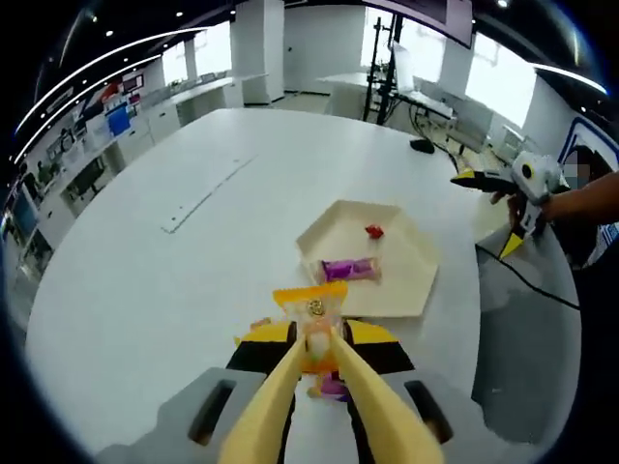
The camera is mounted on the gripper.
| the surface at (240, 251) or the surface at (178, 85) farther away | The surface at (178, 85) |
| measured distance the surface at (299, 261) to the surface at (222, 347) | 168 mm |
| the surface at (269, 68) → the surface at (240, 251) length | 4296 mm |
